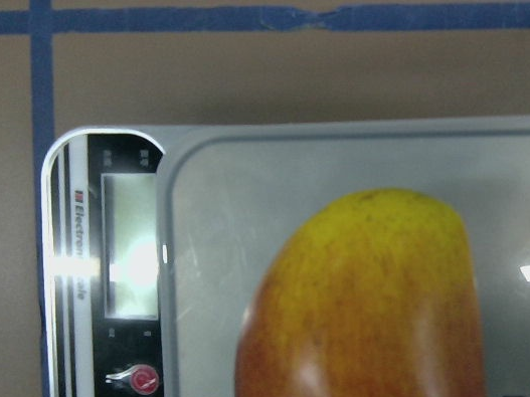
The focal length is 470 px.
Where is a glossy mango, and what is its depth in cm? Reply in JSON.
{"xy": [361, 387], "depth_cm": 10.5}
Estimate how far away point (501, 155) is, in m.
0.143
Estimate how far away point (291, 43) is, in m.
0.184
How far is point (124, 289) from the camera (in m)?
0.174
